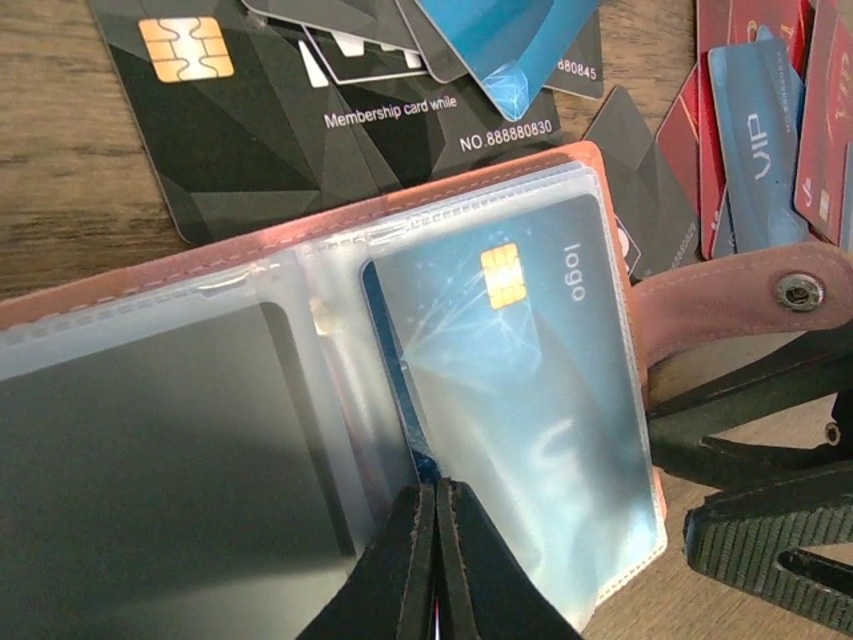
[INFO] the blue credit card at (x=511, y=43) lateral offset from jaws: 0.6 in to the right
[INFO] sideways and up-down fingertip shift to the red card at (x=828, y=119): 6.1 in to the right, 2.3 in up
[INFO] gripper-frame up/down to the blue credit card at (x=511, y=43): 3.1 in up
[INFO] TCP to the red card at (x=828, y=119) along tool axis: 5.8 in
